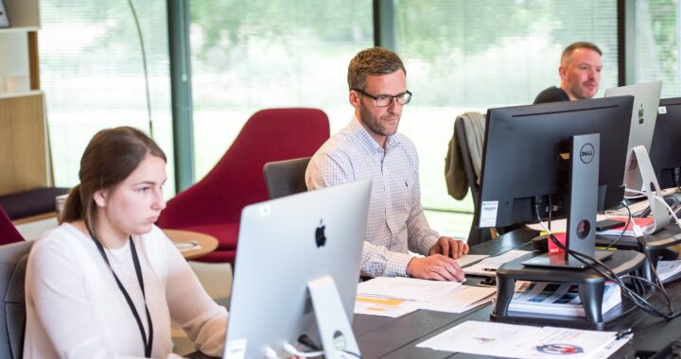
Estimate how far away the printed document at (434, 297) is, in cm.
269.7
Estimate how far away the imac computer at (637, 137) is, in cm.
332.0
